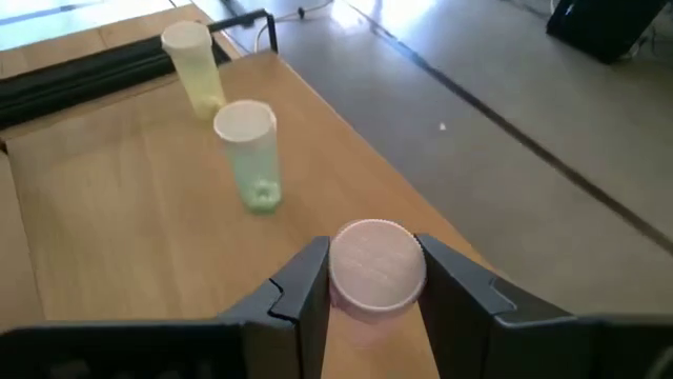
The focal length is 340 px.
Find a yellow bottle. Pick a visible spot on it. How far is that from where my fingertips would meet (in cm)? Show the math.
Where the fingertips would meet: at (377, 248), depth ≈ 10.9 cm
Yellow bottle: at (197, 65), depth ≈ 20.2 cm
Forward = object depth − fingertip depth = 20.2 − 10.9 = 9.3 cm
Right of the fingertips ≈ -9.8 cm
Down from the fingertips ≈ -9.3 cm
Total distance = √(forward² + right² + down²) = √(9.3² + (-9.8)² + (-9.3)²) = 16.4 cm
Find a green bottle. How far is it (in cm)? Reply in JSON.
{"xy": [250, 154], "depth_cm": 15.9}
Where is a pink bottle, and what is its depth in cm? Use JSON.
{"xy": [378, 266], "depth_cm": 9.1}
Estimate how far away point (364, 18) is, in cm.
224.2
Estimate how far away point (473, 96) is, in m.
1.807
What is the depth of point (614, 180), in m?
1.506
